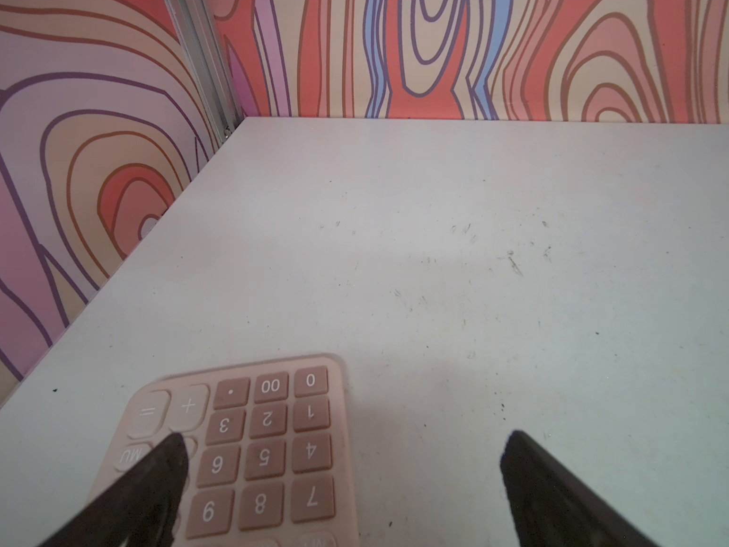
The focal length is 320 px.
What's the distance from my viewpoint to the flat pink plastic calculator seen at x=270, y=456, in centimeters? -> 14.4 centimeters.
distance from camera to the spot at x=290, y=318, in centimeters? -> 21.4 centimeters.
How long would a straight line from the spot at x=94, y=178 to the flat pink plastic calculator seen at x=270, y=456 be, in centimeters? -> 30.2 centimeters.
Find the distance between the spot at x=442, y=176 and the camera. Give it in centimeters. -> 30.7 centimeters.
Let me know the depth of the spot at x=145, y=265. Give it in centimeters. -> 25.0 centimeters.
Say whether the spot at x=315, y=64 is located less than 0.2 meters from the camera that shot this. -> No.
